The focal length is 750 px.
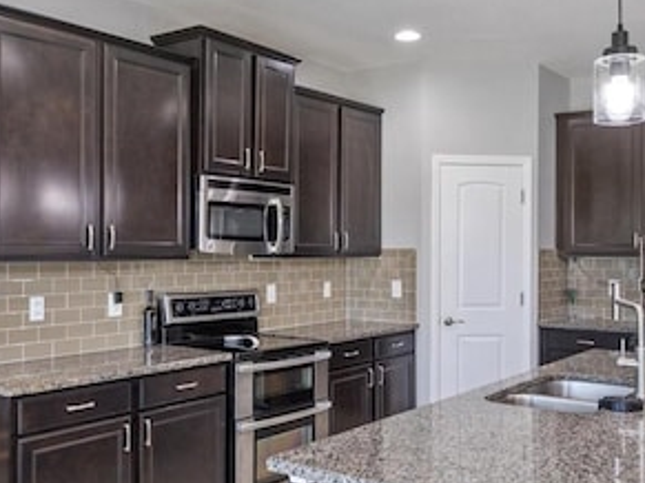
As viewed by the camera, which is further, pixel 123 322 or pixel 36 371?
pixel 123 322

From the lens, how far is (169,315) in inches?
160

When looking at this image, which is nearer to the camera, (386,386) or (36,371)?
(36,371)

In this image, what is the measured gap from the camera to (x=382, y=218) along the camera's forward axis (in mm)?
5434

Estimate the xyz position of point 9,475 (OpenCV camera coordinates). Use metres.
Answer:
(-1.17, 0.88, 2.93)

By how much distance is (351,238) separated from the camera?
16.8 feet

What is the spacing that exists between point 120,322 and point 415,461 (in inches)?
99.7

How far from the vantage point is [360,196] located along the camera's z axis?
17.1 ft

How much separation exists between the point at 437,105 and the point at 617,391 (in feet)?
10.0

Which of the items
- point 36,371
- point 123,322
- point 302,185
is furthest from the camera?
point 302,185

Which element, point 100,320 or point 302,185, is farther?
point 302,185

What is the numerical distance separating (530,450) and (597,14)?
3.06 m

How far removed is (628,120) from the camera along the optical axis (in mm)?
2102

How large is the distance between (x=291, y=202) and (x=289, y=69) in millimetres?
781

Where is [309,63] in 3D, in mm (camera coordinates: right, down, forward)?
(-83, -1260, 5247)

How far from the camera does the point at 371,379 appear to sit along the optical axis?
478 cm

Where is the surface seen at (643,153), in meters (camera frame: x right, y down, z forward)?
(2.25, -0.61, 5.09)

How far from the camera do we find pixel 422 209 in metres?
5.25

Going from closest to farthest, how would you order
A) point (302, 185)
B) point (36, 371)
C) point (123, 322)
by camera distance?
point (36, 371) → point (123, 322) → point (302, 185)

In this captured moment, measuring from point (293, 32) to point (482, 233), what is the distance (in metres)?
1.88

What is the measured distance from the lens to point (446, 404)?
2435 mm

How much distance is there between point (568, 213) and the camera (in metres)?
5.37

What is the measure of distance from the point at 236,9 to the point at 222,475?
98.0 inches
